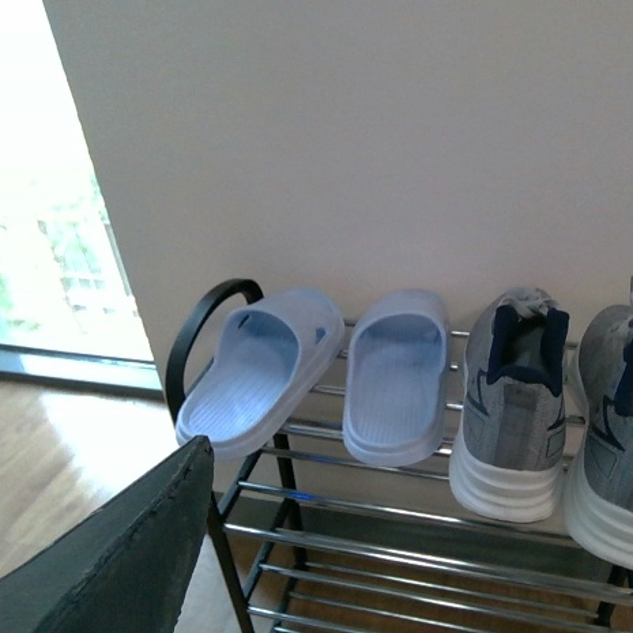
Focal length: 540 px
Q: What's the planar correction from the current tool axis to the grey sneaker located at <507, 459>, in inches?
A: 2.6 inches right and 7.2 inches down
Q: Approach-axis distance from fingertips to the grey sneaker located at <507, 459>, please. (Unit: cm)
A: About 19.4 centimeters
